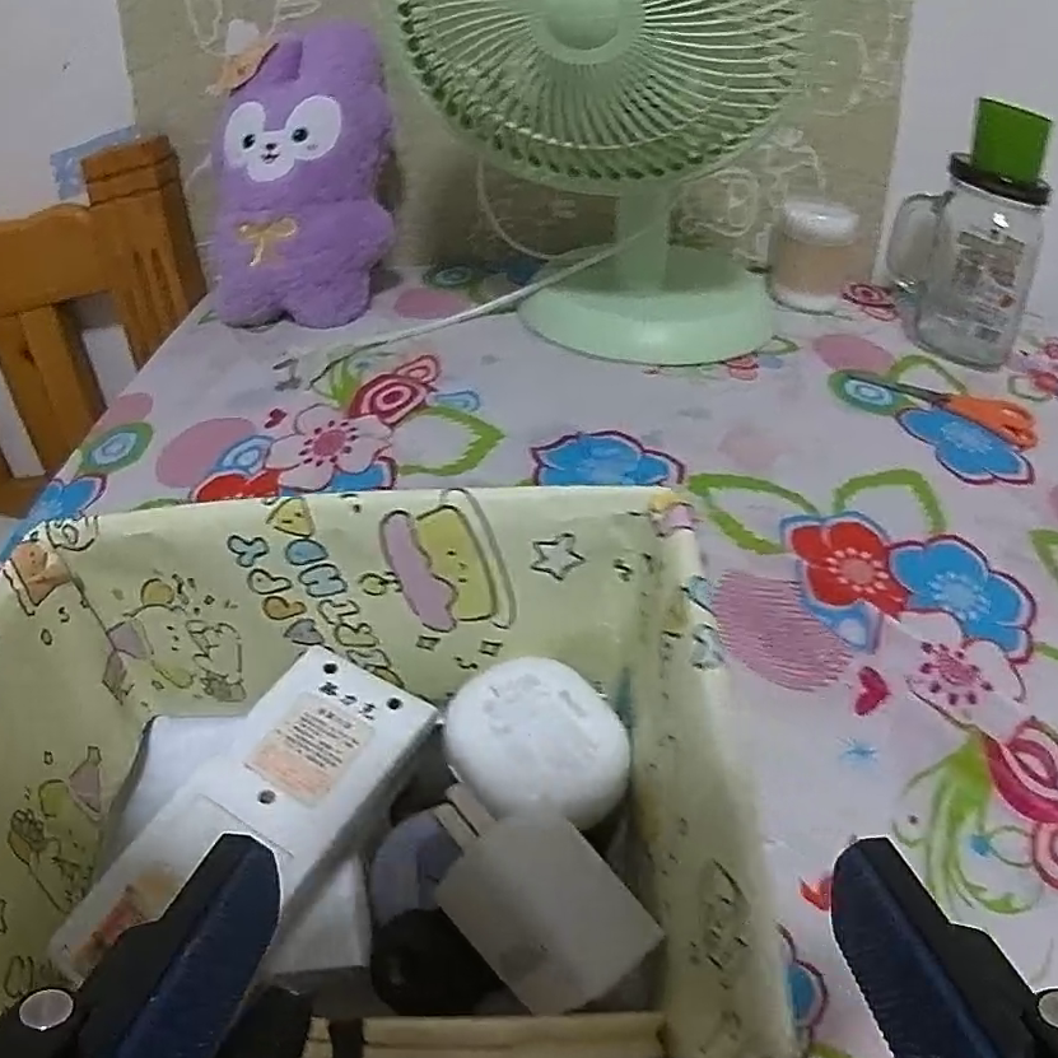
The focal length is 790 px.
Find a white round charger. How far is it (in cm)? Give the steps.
Pixel: (541, 737)
Edge pixels: (470, 679), (608, 813)
Size in pixels = √((608 − 470)² + (813 − 679)²) = 192 px
True size ≈ 5.3 cm
Depth = focal length × true size / size in pixels = 790 × 5.3 / 192 = 21.8 cm
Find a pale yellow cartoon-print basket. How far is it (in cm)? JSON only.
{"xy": [723, 782], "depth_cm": 14.3}
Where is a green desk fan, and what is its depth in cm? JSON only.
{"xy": [624, 82], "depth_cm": 29.4}
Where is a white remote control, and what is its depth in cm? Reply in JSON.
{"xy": [293, 768], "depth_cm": 19.5}
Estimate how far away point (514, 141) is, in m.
0.345
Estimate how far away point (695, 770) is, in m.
0.157
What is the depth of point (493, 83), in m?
0.311
